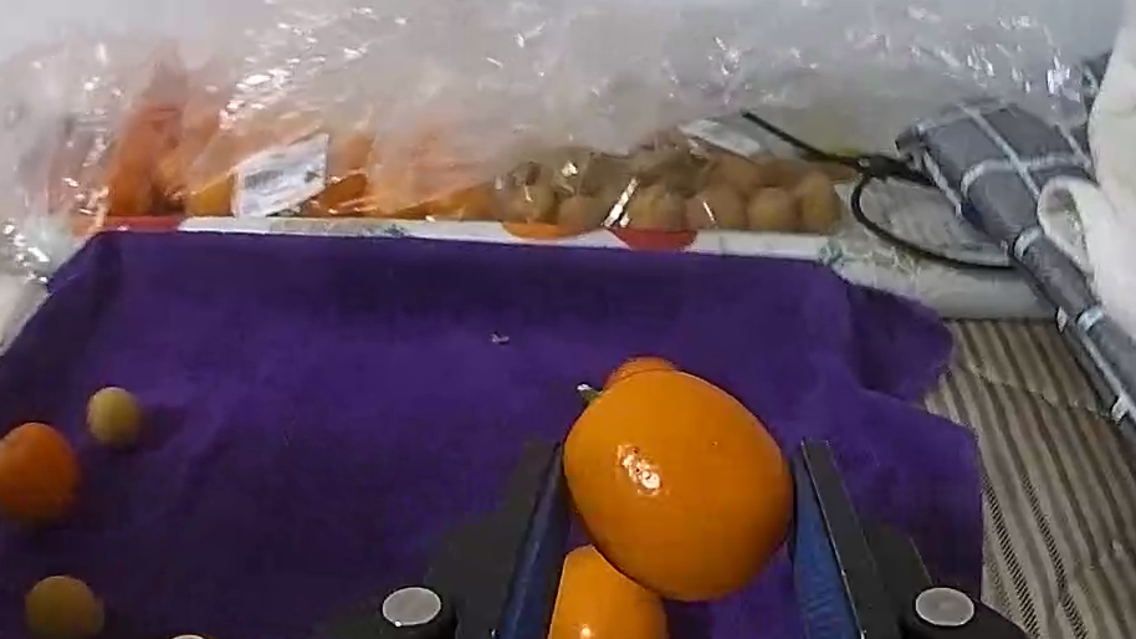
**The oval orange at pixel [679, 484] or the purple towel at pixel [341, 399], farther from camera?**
purple towel

